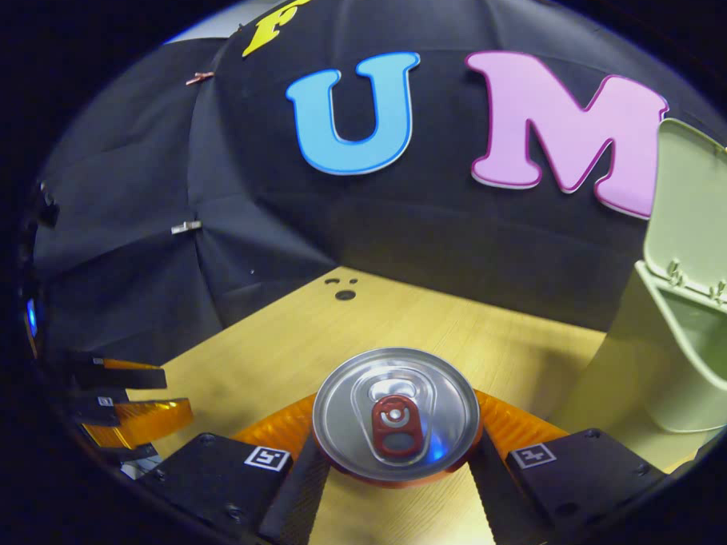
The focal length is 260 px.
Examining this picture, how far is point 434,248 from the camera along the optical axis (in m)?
0.541

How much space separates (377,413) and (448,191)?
44.4 centimetres

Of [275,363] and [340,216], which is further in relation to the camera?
[340,216]

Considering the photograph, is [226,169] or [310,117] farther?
[226,169]

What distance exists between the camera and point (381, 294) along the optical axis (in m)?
0.679

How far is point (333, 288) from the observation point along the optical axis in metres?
0.734

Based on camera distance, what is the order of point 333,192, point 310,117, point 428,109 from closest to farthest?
point 428,109 → point 310,117 → point 333,192

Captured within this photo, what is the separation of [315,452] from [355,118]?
539 millimetres

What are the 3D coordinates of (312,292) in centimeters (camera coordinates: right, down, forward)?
(-14.8, 6.3, 72.5)

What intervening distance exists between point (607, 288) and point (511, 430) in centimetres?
48.0

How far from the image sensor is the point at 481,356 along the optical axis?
0.425 metres

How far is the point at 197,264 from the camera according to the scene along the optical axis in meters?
0.668

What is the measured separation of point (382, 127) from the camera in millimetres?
402

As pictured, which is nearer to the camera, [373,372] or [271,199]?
[373,372]

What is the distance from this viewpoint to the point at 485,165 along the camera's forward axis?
0.355 meters

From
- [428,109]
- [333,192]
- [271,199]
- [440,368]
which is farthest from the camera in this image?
[271,199]

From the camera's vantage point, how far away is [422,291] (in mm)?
675

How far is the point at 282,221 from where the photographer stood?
753 millimetres

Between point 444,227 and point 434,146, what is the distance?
18.6 cm

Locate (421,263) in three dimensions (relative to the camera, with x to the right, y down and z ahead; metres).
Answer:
(0.137, -0.025, 0.593)

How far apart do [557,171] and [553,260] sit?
7.63 inches

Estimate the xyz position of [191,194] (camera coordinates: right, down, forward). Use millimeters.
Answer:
(-473, -241, 546)

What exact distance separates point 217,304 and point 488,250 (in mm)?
803
